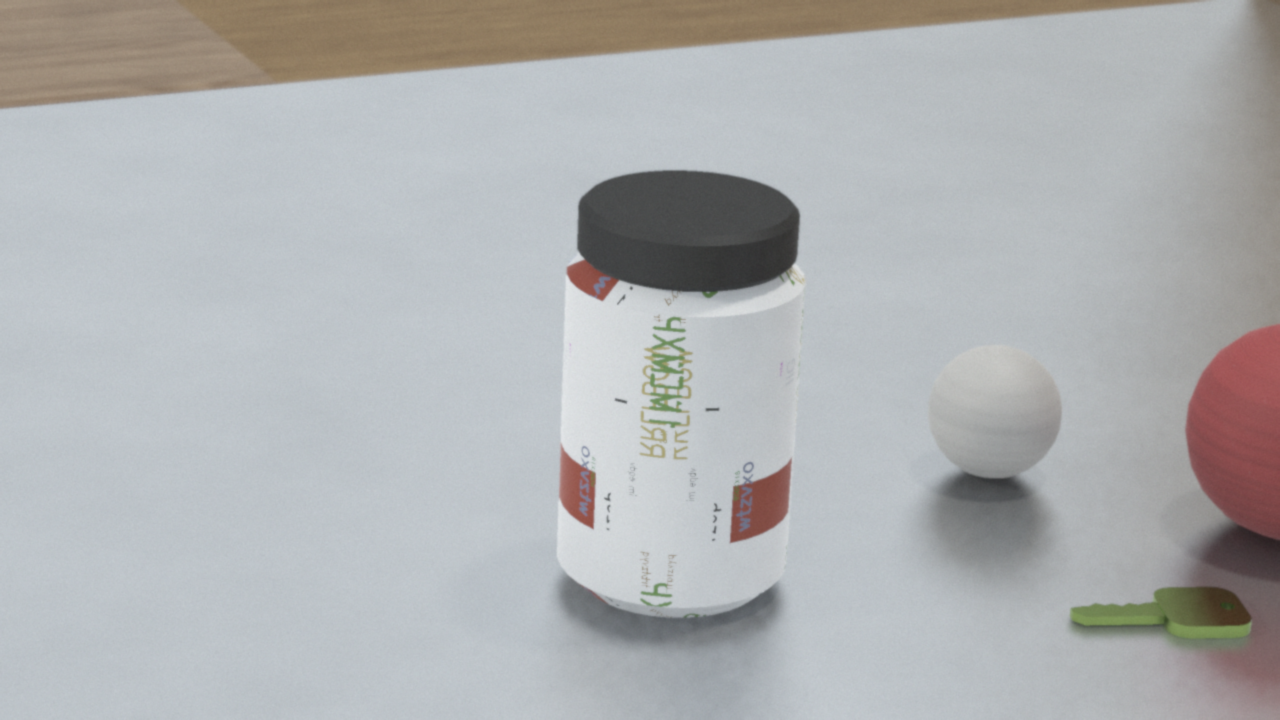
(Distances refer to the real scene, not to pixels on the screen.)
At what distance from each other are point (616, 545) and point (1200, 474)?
0.585 feet

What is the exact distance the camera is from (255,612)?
0.703 m

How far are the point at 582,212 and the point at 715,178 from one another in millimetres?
44

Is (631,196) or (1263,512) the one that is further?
(1263,512)

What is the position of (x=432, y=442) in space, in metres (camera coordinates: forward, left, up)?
(0.810, 0.063, -0.025)

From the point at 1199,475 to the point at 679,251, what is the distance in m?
0.188

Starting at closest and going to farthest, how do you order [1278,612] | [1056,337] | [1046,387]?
[1278,612]
[1046,387]
[1056,337]

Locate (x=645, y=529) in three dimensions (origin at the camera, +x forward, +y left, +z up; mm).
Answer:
(695, -1, -44)

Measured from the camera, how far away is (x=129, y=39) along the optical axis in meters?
2.206

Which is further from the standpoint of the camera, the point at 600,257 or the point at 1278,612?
the point at 1278,612

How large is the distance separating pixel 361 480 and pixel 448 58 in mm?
2917

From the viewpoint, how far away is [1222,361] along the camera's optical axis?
0.760 metres

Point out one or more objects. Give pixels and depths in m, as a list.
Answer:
- ball (994, 411): 0.780 m
- key (1177, 613): 0.717 m

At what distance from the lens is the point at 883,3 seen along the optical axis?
4.048 m

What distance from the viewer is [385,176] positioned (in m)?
1.049

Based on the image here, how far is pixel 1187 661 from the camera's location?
27.52 inches

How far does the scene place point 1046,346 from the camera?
2.975 feet

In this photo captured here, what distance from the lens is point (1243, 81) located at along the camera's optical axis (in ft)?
4.043
